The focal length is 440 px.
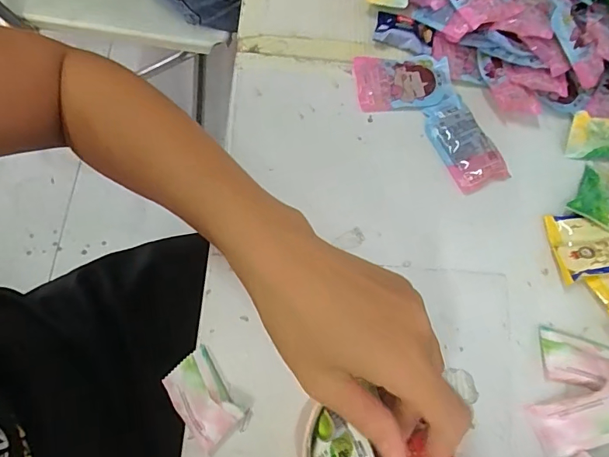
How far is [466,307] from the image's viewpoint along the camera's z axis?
33.6cm

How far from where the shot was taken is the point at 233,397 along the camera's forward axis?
0.30m

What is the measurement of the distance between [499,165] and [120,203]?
1015 millimetres

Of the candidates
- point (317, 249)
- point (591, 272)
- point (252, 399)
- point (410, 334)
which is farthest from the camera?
point (591, 272)

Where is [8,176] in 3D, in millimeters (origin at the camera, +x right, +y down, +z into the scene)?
(-771, -136, 1149)

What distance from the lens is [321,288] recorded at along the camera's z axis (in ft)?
0.70

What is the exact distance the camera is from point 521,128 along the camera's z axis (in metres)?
0.40

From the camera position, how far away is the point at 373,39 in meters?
0.41

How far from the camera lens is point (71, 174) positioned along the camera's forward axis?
1172mm

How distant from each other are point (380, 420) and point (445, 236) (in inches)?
7.14

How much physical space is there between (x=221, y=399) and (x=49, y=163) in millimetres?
1102

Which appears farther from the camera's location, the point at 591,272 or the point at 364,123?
the point at 364,123

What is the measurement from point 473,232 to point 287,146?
16.8 cm

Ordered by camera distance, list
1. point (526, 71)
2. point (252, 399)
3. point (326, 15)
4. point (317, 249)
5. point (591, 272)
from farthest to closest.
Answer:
point (326, 15), point (526, 71), point (591, 272), point (252, 399), point (317, 249)

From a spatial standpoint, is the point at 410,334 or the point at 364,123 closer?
the point at 410,334

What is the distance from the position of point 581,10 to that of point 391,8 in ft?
0.55

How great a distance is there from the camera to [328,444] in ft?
0.85

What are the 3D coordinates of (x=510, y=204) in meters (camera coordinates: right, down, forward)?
(0.173, -0.021, 0.371)

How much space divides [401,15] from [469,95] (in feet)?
0.32

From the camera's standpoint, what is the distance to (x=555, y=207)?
0.37m

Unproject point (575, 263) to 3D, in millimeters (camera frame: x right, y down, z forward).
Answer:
(205, 27, 335)

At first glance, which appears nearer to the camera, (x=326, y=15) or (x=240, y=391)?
(x=240, y=391)

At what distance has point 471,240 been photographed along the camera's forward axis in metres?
0.35
